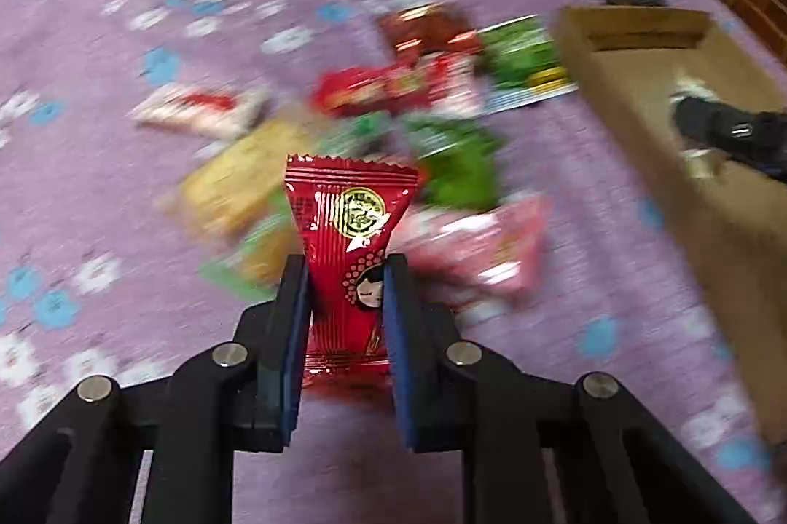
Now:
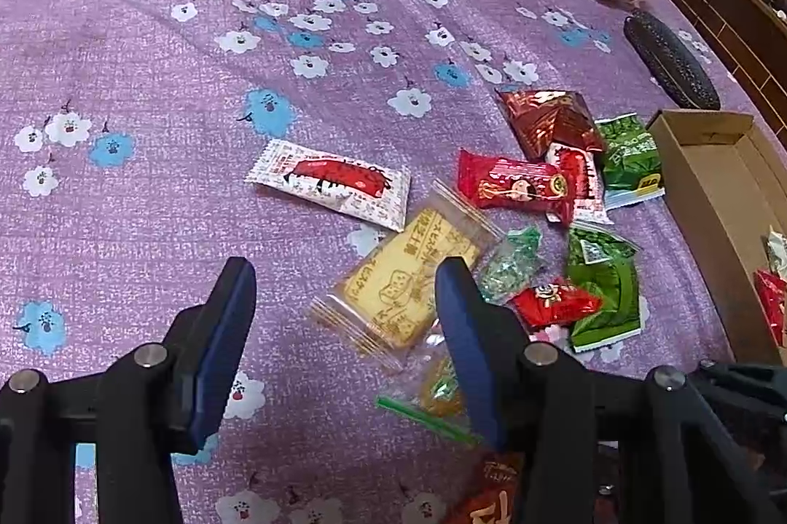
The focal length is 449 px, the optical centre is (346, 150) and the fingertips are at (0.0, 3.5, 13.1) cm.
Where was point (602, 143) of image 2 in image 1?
[482, 45]
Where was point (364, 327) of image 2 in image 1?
[197, 212]
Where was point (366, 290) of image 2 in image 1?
[201, 182]
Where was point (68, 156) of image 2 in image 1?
[17, 121]
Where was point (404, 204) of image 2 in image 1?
[255, 117]
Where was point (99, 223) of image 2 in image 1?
[31, 162]
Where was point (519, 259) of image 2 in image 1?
[349, 149]
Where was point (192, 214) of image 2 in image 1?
[94, 146]
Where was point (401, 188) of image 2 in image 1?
[254, 105]
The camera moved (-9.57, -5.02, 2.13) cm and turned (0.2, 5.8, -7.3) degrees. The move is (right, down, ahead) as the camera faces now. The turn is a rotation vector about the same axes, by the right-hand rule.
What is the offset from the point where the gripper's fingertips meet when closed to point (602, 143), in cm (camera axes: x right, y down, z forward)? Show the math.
Same point in image 1: (482, 45)
Lens distortion: too large to triangulate
Depth ~ 24.9 cm
Right of the camera ~ 16.0 cm
Down from the camera ~ -0.4 cm
From the fingertips = (right, down, depth) - fingertips = (16.0, -0.4, 24.9) - (0.0, 3.5, 13.1) = (16.0, -3.9, 11.8) cm
Is that point where the fingertips would close? no
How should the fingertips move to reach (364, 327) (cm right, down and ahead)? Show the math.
Same point in image 1: (197, 212)
Lens distortion: small
Corrected for the turn = (197, 212) rotated by (-0.2, -5.8, 7.3) degrees = (137, 193)
Disparity in x = 137 - 364 = -227 px
Pixels from centre = 137 - 346 = -209 px
Depth = (focal length * move right - pixels from centre * move ahead) / disparity = (449 * (-9.57) - (-209) * 2.13) / (-227) = (-4296.93 - (-445.17)) / (-227) = -3851.76 / (-227) = 17.0 cm
Right of the camera ~ 0.7 cm
Down from the camera ~ 7.1 cm
From the fingertips = (right, down, depth) - fingertips = (0.7, 7.1, 17.0) - (0.0, 3.5, 13.1) = (0.7, 3.6, 3.9) cm
Is that point where the fingertips would close? no
